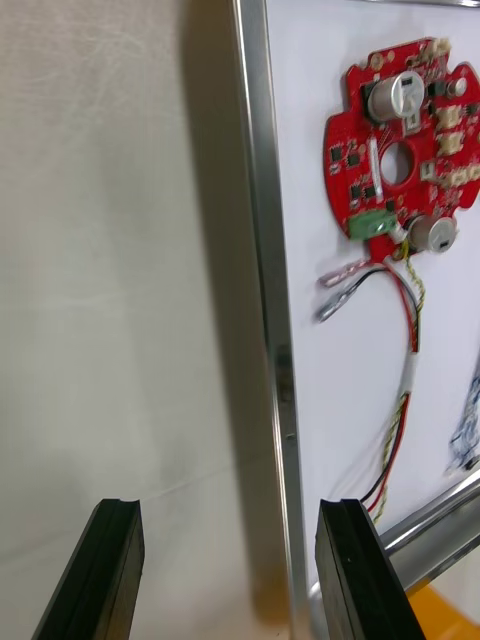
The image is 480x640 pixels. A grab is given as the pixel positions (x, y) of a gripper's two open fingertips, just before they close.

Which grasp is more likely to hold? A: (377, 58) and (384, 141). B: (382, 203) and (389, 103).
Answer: A

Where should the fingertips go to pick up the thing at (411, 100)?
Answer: [[384, 49], [391, 146]]

